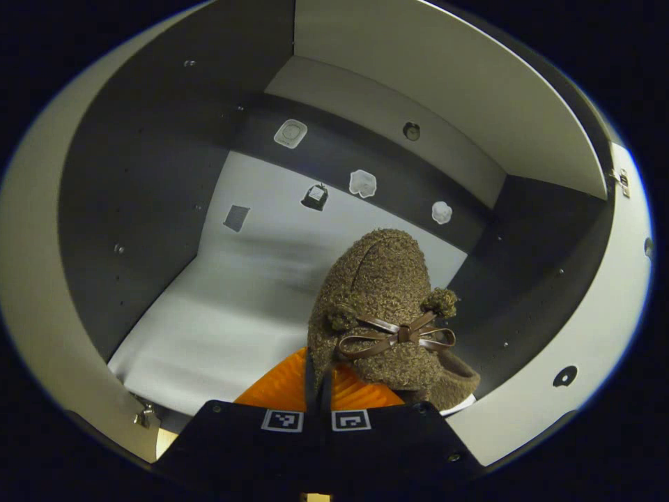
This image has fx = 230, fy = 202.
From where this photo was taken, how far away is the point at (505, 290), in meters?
0.282
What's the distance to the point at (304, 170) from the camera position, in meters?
0.248
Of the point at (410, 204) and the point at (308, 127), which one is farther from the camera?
point at (410, 204)
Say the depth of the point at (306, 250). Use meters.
0.301
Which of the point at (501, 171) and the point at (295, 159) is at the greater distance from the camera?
point at (501, 171)
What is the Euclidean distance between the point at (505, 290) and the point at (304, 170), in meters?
0.366
